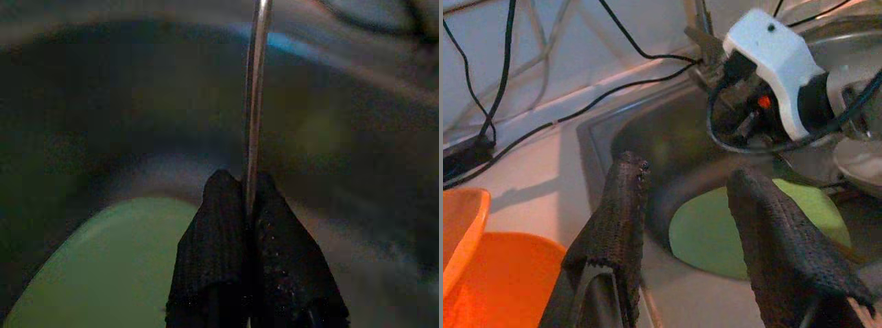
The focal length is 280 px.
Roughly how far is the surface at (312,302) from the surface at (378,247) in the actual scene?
27.7 centimeters
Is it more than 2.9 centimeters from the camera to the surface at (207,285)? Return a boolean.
True
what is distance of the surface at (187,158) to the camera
28.0 centimeters
